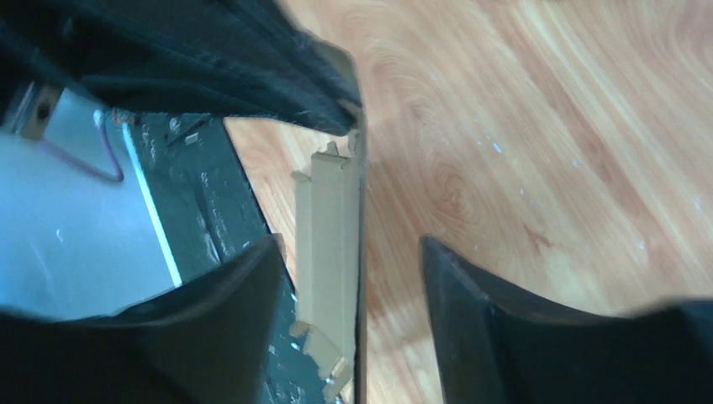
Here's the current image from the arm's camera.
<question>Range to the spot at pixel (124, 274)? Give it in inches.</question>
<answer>It's roughly 16.2 in from the lens.</answer>
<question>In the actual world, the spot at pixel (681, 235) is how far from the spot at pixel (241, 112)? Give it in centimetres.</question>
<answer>I'd say 27.9 cm.</answer>
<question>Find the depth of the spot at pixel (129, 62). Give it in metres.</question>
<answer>About 0.098 m from the camera.</answer>
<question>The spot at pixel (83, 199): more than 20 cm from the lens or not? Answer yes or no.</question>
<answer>yes</answer>
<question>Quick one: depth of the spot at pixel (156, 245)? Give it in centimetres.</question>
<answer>Depth: 39.5 cm.</answer>
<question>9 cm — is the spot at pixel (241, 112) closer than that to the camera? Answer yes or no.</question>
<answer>no</answer>
